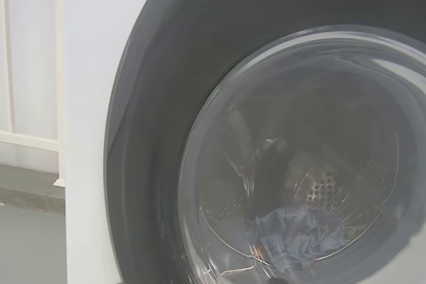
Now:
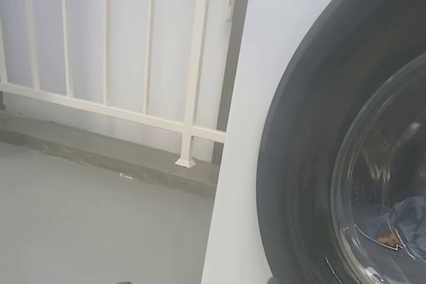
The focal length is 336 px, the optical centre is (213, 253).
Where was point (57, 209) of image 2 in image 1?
out of view
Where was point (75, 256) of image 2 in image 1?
out of view
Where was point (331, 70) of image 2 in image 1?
[162, 84]
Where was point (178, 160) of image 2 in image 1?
[57, 181]
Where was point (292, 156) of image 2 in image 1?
[138, 178]
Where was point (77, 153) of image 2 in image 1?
out of view
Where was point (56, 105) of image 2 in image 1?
out of view
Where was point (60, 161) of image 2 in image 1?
out of view
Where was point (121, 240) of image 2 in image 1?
out of view
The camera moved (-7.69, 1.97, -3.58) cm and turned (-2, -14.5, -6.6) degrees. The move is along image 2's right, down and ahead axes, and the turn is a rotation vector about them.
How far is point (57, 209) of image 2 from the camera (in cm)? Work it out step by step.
Match in image 1: out of view, so can't triangulate
Depth by eye ≈ 112.2 cm
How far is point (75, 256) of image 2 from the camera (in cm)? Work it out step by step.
Match in image 1: out of view, so can't triangulate
Depth by eye ≈ 92.5 cm
